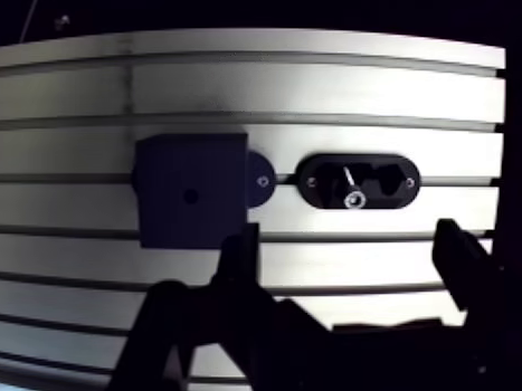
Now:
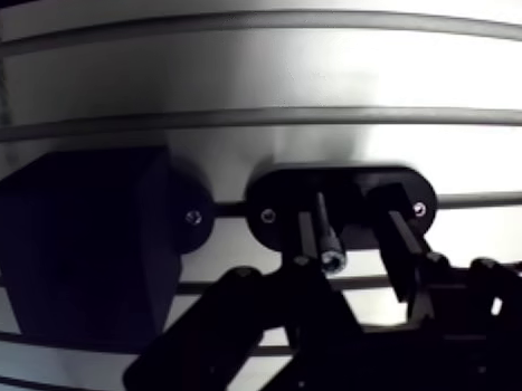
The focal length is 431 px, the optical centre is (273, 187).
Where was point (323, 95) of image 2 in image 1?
[348, 107]
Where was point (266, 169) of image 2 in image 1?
[310, 153]
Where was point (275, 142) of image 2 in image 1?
[316, 136]
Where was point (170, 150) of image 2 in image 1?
[249, 137]
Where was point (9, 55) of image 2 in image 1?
[137, 64]
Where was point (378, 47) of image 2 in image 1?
[383, 78]
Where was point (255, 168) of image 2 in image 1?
[303, 152]
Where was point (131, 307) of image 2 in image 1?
[230, 223]
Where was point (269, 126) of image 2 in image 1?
[313, 125]
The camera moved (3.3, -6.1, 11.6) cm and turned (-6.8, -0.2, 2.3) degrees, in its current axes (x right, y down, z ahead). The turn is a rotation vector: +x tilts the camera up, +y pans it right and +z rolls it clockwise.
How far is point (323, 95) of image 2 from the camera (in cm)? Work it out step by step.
Same point in image 1: (348, 107)
Lens distortion: small
Without the rotation = (348, 107) rotated by (6.8, 0.2, -2.3) degrees = (347, 49)
Parallax in y = 49 - 95 = -46 px
Pixels from centre = 49 - 187 = -138 px
Depth = (focal length * move down - pixels from centre * move ahead) / parallax = (431 * (-6.1) - (-138) * 11.6) / (-46) = (-2629.1 - (-1600.8)) / (-46) = -1028.3 / (-46) = 22.4 cm
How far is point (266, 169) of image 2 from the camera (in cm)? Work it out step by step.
Same point in image 1: (310, 153)
Lens distortion: small
Without the rotation = (310, 153) rotated by (6.8, 0.2, -2.3) degrees = (310, 99)
Parallax in y = 99 - 169 = -70 px
Pixels from centre = 99 - 187 = -88 px
Depth = (focal length * move down - pixels from centre * move ahead) / parallax = (431 * (-6.1) - (-88) * 11.6) / (-70) = (-2629.1 - (-1020.8)) / (-70) = -1608.3 / (-70) = 23.0 cm
